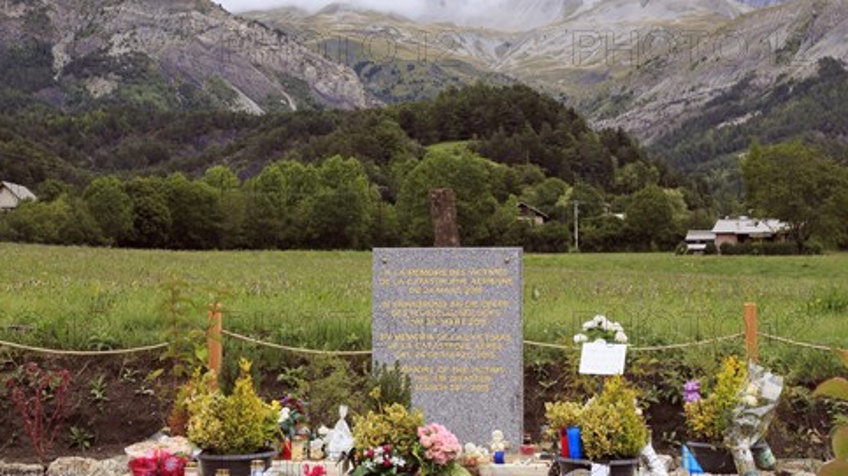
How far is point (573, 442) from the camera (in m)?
13.062
